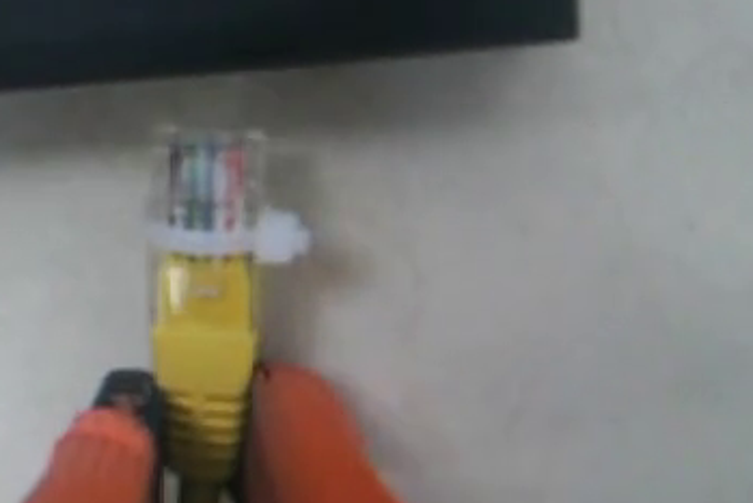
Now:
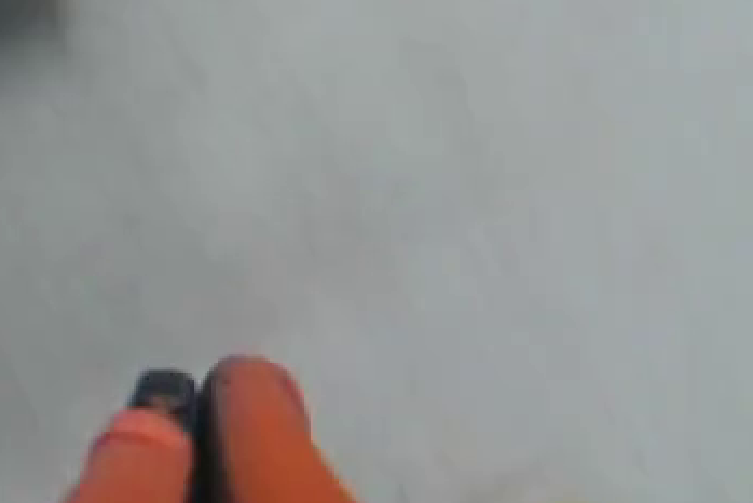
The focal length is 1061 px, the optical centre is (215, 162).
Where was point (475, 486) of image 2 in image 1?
out of view
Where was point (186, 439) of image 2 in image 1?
on the gripper
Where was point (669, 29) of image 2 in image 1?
out of view
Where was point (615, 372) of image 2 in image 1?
out of view
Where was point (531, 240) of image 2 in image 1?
out of view
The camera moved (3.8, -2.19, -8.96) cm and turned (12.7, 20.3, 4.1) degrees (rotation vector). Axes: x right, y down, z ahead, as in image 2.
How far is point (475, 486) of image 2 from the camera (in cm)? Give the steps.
In image 1: out of view, so can't triangulate
Depth ≈ 22.9 cm
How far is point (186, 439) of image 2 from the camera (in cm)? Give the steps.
In image 1: it moves with the camera, so can't triangulate
Depth ≈ 9.8 cm
